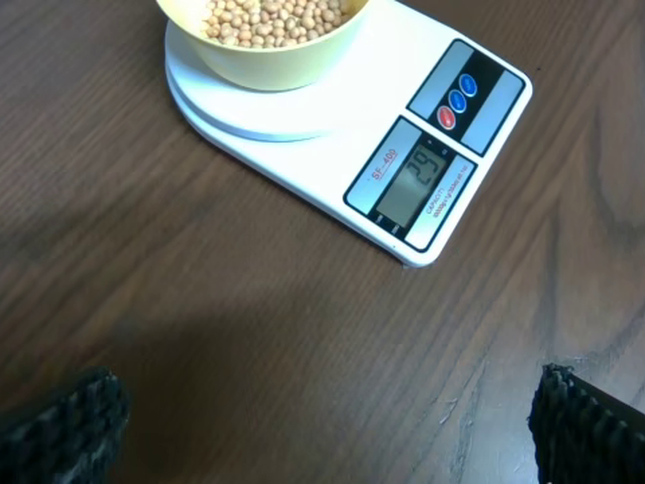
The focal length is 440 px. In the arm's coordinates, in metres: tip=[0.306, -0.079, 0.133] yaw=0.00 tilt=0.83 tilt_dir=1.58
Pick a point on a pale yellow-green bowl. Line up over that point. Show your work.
Pale yellow-green bowl: pixel (266, 69)
Spot straight below the gripper: (332, 406)
Error right in the image ~ -0.035 m
Error up in the image ~ 0.156 m
Image right, in the arm's axes = (cos(yaw), sin(yaw)) = (cos(0.00), sin(0.00)) = (1.000, 0.000)
Image up, in the arm's axes = (-sin(yaw), cos(yaw)) = (0.000, 1.000)
Move = error right * image right + error up * image up = -0.035 * (1.000, 0.000) + 0.156 * (0.000, 1.000) = (-0.035, 0.156) m
New position = tip + move = (0.306, -0.079) + (-0.035, 0.156) = (0.271, 0.077) m
Length of the move = sqrt((-0.035)**2 + 0.156**2) = 0.160 m
Already lined up (within 0.02 m)? 0.160 >= 0.02, so no
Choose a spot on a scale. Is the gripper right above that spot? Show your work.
Scale: pixel (379, 140)
Spot straight below the gripper: (332, 406)
Error right in the image ~ 0.025 m
Error up in the image ~ 0.146 m
Image right, in the arm's axes = (cos(yaw), sin(yaw)) = (cos(0.00), sin(0.00)) = (1.000, 0.000)
Image up, in the arm's axes = (-sin(yaw), cos(yaw)) = (0.000, 1.000)
Move = error right * image right + error up * image up = 0.025 * (1.000, 0.000) + 0.146 * (0.000, 1.000) = (0.025, 0.146) m
New position = tip + move = (0.306, -0.079) + (0.025, 0.146) = (0.331, 0.067) m
Length of the move = sqrt(0.025**2 + 0.146**2) = 0.148 m
Lined up (within 0.02 m)? 0.148 >= 0.02, so no
